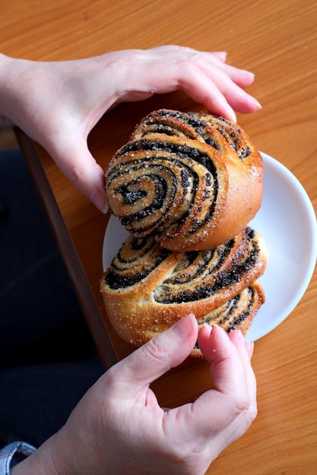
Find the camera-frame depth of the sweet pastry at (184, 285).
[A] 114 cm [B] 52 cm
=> B
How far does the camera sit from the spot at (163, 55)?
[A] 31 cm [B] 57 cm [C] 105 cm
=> B
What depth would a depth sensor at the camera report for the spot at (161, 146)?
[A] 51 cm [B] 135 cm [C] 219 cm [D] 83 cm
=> A
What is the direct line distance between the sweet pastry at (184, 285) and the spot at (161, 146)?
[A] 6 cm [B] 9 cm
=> B
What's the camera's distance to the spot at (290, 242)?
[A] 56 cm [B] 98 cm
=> A
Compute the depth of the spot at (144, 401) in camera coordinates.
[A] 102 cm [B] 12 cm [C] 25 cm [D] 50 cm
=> D
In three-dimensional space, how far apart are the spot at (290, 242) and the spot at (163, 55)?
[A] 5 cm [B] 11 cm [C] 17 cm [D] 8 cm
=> C
